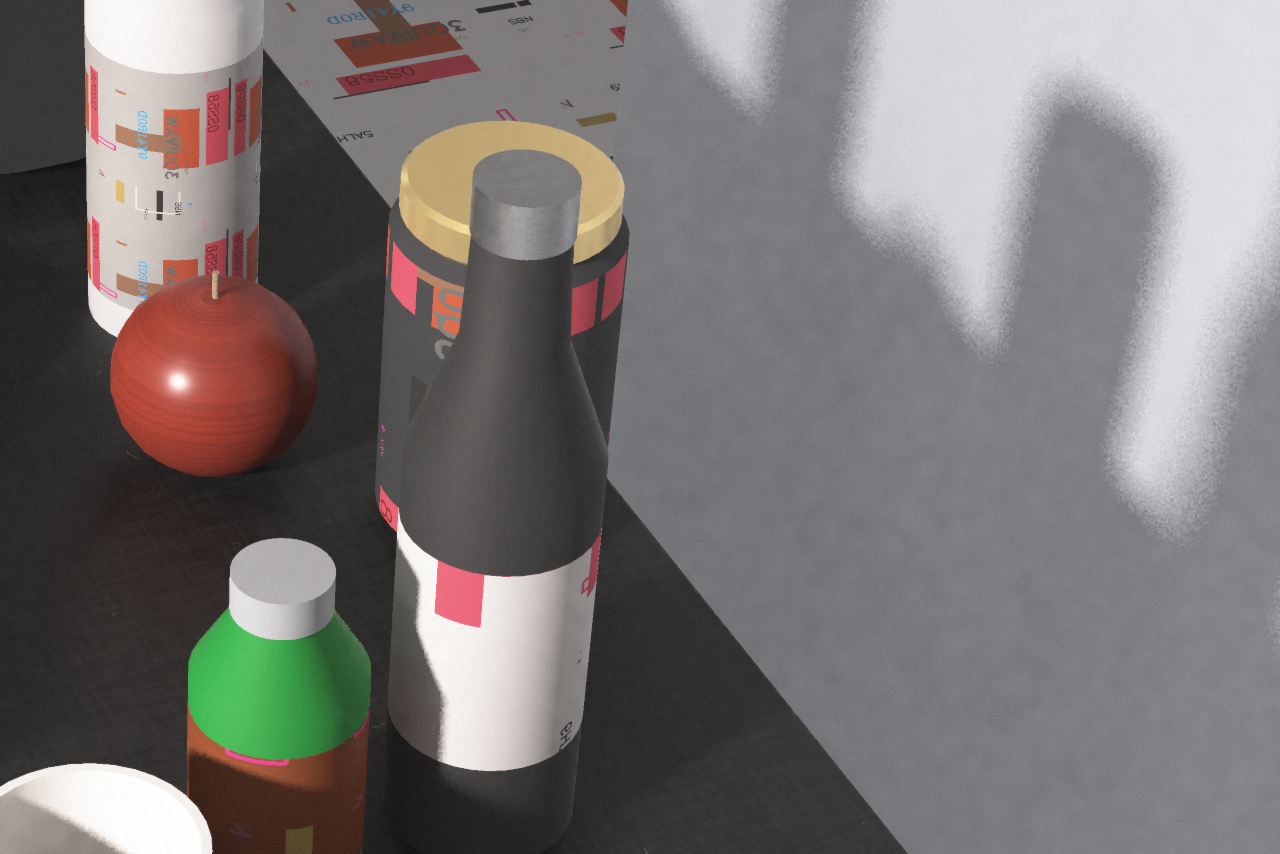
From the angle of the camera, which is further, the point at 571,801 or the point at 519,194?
the point at 571,801

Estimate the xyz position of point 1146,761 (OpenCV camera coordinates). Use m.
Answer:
(0.228, 0.150, 1.487)

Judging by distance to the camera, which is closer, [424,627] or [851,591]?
[424,627]

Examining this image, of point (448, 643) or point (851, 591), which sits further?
point (851, 591)

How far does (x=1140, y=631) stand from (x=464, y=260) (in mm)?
514

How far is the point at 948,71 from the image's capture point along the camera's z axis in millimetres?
1513

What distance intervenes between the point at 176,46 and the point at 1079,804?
2.045ft

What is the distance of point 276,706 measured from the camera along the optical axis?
938mm

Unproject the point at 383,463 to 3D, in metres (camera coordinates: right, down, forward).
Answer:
(-0.088, 0.013, 1.134)

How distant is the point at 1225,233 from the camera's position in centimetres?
134.9

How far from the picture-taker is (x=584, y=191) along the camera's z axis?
3.540ft

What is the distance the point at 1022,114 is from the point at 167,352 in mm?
488

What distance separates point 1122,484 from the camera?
4.779 ft

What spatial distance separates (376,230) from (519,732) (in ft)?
1.187

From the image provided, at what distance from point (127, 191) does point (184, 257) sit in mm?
33

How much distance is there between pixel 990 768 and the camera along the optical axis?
63.57 inches

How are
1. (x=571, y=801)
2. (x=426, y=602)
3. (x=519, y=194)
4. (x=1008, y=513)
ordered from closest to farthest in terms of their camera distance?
(x=519, y=194)
(x=426, y=602)
(x=571, y=801)
(x=1008, y=513)

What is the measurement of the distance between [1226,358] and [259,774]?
1.840 ft

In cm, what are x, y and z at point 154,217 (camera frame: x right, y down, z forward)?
(-17.4, -7.5, 118.9)

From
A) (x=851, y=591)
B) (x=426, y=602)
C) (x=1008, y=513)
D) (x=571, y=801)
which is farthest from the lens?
(x=851, y=591)

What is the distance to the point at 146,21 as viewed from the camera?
1.143 metres

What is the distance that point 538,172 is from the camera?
909 millimetres

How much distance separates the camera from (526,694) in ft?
3.212
